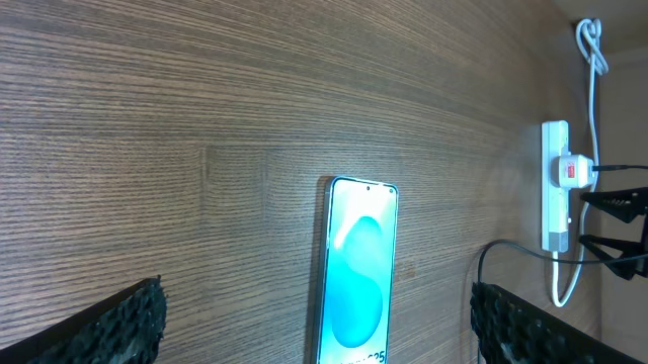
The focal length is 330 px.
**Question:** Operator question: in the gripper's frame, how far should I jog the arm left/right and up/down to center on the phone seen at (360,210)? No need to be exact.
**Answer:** 1 inch right, 2 inches down

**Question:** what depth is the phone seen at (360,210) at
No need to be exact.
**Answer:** about 9 inches

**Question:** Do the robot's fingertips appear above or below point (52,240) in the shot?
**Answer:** below

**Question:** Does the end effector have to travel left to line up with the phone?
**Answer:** nope

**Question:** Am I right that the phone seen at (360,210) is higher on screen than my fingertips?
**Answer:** yep

